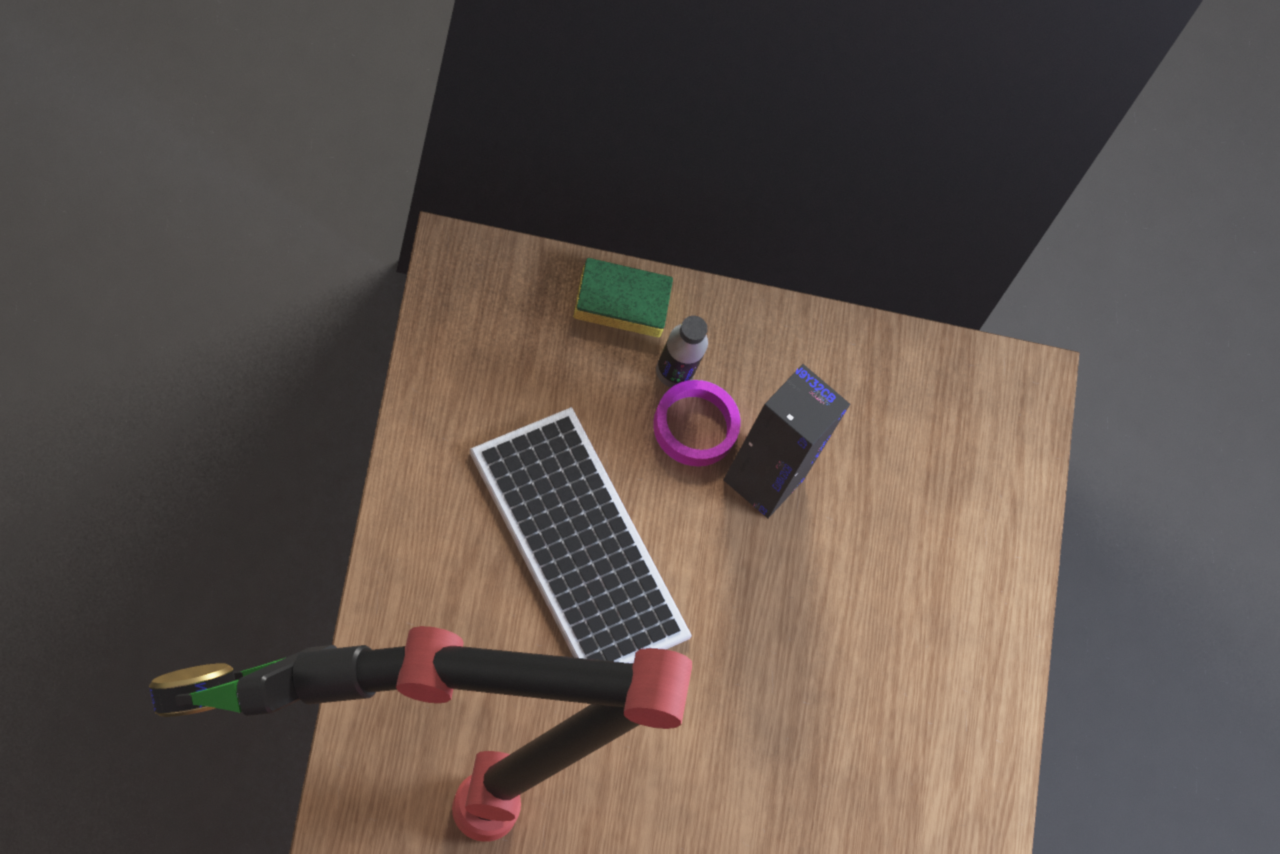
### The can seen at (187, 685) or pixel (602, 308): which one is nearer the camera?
The can seen at (187, 685) is in front.

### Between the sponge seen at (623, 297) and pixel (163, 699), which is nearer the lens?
The nearer one is pixel (163, 699).

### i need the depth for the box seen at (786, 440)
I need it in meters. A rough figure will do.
It's 3.1 metres away.

